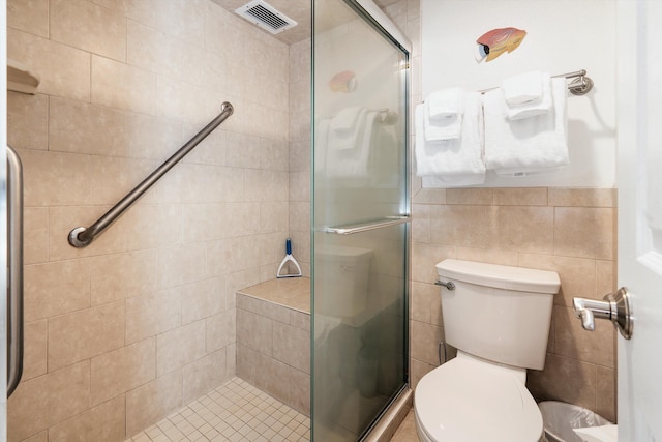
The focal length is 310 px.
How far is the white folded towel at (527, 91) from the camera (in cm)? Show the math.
Endpoints: (502, 84), (548, 76)
Actual size ≈ 17.1 cm
Apparent size = √((548 − 502)² + (84 − 76)²) = 47 px
Depth = focal length × actual size / apparent size = 310 × 17.1 / 47 = 112.8 cm
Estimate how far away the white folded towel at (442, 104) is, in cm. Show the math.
Endpoints: (424, 102), (462, 102)
Actual size ≈ 16.1 cm
Apparent size = 462 − 424 = 38 px
Depth = focal length × actual size / apparent size = 310 × 16.1 / 38 = 131.3 cm
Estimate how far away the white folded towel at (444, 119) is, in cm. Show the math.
Endpoints: (423, 121), (462, 121)
Actual size ≈ 16.4 cm
Apparent size = 462 − 423 = 39 px
Depth = focal length × actual size / apparent size = 310 × 16.4 / 39 = 130.4 cm
